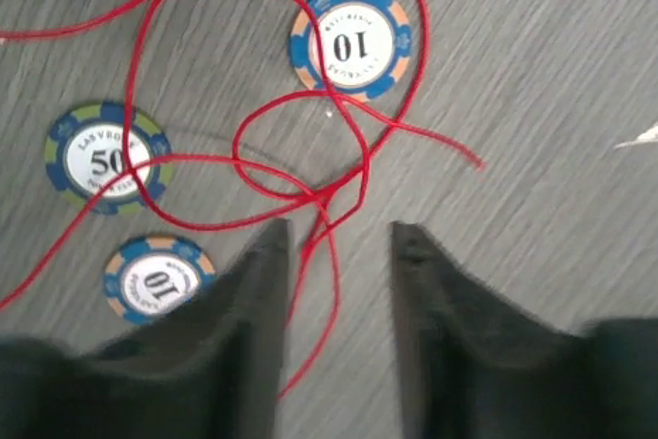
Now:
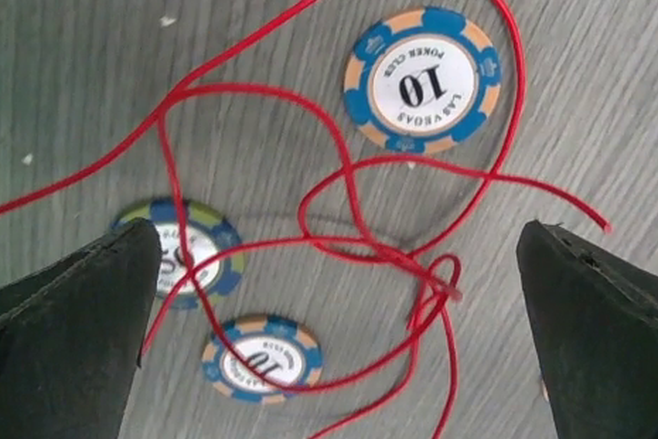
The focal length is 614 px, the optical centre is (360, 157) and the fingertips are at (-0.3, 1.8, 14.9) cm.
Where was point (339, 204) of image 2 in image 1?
[264, 137]
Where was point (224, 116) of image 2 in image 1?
[188, 37]
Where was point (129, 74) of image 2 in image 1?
out of view
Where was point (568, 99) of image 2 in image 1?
[456, 83]
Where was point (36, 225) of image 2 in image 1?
out of view
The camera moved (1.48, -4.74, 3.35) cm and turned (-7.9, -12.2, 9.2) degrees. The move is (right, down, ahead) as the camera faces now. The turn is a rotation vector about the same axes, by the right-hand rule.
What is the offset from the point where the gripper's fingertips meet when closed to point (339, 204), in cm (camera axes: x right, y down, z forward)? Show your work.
In image 1: (264, 137)
Lens distortion: small
With the camera's turn undone = (264, 137) rotated by (7.9, 12.2, -9.2) degrees = (386, 57)
Shift in y = 57 - 204 = -147 px
Pixels from centre = 57 - 157 = -100 px
Depth = (focal length * move down - pixels from centre * move ahead) / shift = (614 * (-4.74) - (-100) * 3.35) / (-147) = (-2910.36 - (-335)) / (-147) = -2575.36 / (-147) = 17.5 cm
Right of the camera = (x - centre x) * depth / focal length = (339 - 360) * 17.5 / 614 = -0.6 cm
Down from the camera = (y - centre y) * depth / focal length = (204 - 157) * 17.5 / 614 = 1.3 cm
From the fingertips = (right, down, depth) - fingertips = (-0.6, 1.3, 17.5) - (-0.3, 1.8, 14.9) = (-0.3, -0.5, 2.6) cm
Between the fingers? no
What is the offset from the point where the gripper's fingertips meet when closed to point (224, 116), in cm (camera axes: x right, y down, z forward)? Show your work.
In image 1: (188, 37)
Lens distortion: small
With the camera's turn undone = (188, 37) rotated by (7.9, 12.2, -9.2) degrees = (296, -28)
Shift in y = -28 - 116 = -144 px
Pixels from centre = -28 - 157 = -185 px
Depth = (focal length * move down - pixels from centre * move ahead) / shift = (614 * (-4.74) - (-185) * 3.35) / (-144) = (-2910.36 - (-619.75)) / (-144) = -2290.61 / (-144) = 15.9 cm
Right of the camera = (x - centre x) * depth / focal length = (224 - 360) * 15.9 / 614 = -3.5 cm
Down from the camera = (y - centre y) * depth / focal length = (116 - 157) * 15.9 / 614 = -1.1 cm
From the fingertips = (right, down, depth) - fingertips = (-3.5, -1.1, 15.9) - (-0.3, 1.8, 14.9) = (-3.2, -2.9, 1.0) cm
Between the fingers? no
